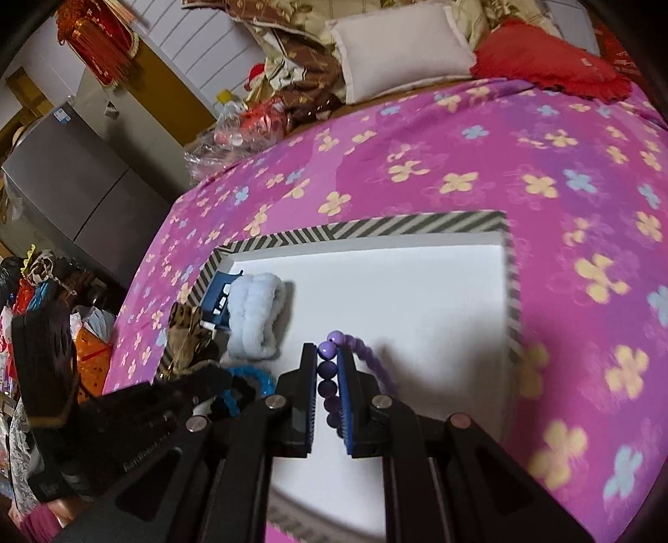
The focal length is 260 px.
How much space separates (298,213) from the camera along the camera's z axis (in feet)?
1.051

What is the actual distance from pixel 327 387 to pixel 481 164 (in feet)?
0.864

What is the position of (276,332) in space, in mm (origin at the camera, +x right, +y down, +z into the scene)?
(-43, 43, 232)

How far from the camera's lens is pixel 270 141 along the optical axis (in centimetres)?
67.8

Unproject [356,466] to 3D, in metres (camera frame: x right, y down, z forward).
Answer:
(0.022, 0.117, 0.135)

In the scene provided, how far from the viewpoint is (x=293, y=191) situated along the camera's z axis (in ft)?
1.126

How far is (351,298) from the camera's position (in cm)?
20.9

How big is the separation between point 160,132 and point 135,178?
0.331 metres

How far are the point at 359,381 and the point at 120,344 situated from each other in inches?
26.37

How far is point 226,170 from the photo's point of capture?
0.713 meters

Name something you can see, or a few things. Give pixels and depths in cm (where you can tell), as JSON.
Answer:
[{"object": "striped box", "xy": [368, 228], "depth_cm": 20.3}, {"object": "purple bracelet", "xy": [328, 370]}]

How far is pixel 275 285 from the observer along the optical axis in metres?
0.223

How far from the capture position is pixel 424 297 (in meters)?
0.175

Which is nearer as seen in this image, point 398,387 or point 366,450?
point 366,450

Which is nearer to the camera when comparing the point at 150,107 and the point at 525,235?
the point at 525,235

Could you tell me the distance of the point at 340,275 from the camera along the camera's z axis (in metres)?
0.227

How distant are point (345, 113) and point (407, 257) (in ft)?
2.008

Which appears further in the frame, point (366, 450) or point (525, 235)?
point (525, 235)
